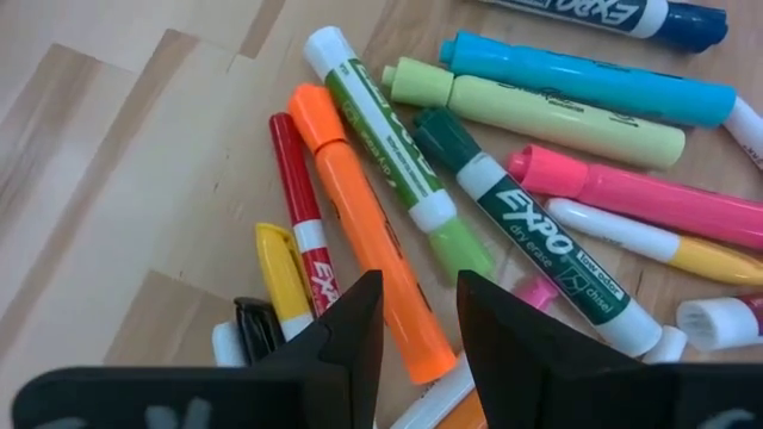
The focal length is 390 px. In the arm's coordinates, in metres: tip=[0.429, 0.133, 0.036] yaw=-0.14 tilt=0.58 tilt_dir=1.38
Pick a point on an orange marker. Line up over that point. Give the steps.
Orange marker: pixel (364, 227)
Going straight down, the gripper lands at: (408, 287)
Offset right in the image ≈ -0.016 m
Offset up in the image ≈ 0.022 m
Image right, in the arm's axes = (cos(yaw), sin(yaw)) = (cos(-0.14), sin(-0.14)) = (0.990, -0.140)
Image up, in the arm's axes = (-sin(yaw), cos(yaw)) = (0.140, 0.990)
Move = offset right × image right + offset up × image up = -0.016 × (0.990, -0.140) + 0.022 × (0.140, 0.990) = (-0.013, 0.024) m
New position = tip + move = (0.429, 0.133) + (-0.013, 0.024) = (0.416, 0.157) m
Length of the move = √((-0.013)² + 0.024²) = 0.027 m
Already lined up (within 0.02 m)? 0.027 ≥ 0.02, so no
